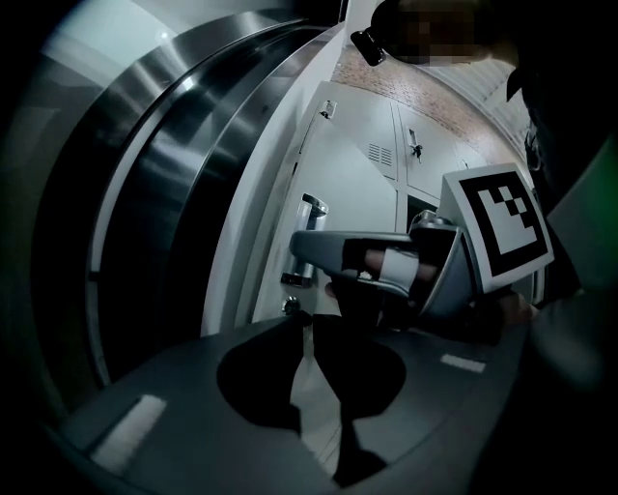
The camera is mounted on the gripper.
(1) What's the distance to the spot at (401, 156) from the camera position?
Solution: 0.365 metres.
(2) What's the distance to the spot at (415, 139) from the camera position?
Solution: 0.387 metres.
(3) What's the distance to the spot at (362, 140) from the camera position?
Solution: 0.364 metres.
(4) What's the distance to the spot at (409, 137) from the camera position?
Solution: 0.385 metres.
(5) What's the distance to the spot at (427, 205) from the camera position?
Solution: 0.359 metres.
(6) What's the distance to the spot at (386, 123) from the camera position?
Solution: 0.390 metres.
